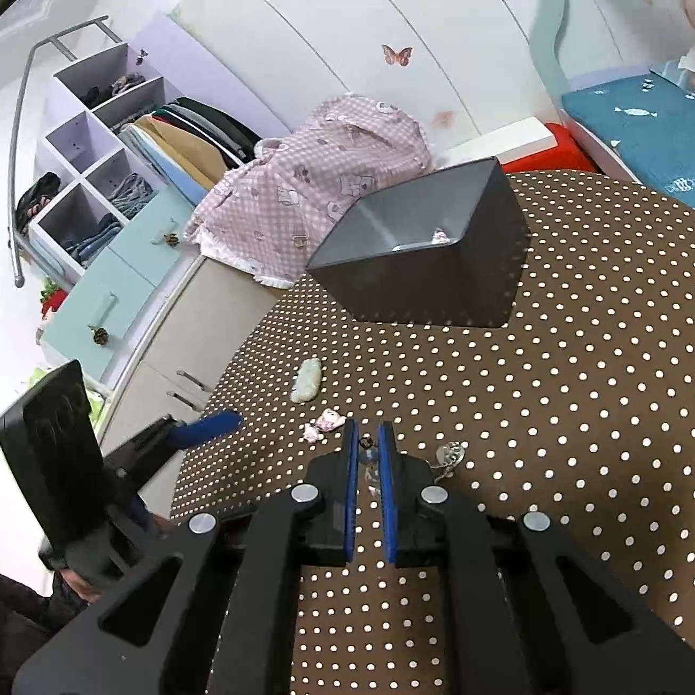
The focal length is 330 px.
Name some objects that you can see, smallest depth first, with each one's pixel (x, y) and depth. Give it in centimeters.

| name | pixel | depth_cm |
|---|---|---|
| dark gray storage box | [448, 246] | 15.4 |
| red cushion | [566, 154] | 83.5 |
| pink checkered cloth | [267, 216] | 85.2 |
| folded clothes | [130, 196] | 90.9 |

